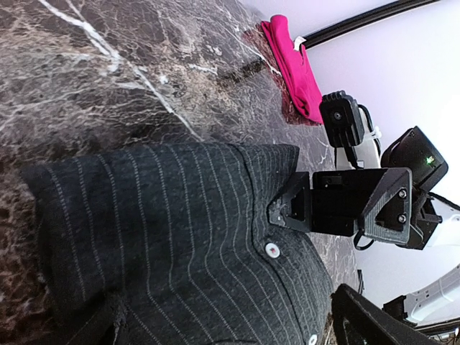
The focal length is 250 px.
Operator: Along the camera's axes (x forward, y right, z down), how many millimeters is the white button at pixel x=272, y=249 from the gripper's fingertips in x, in y, and in z? Make each value positive if it lies on that axis's positive side of the fingertips.
Robot: (97, 36, 7)
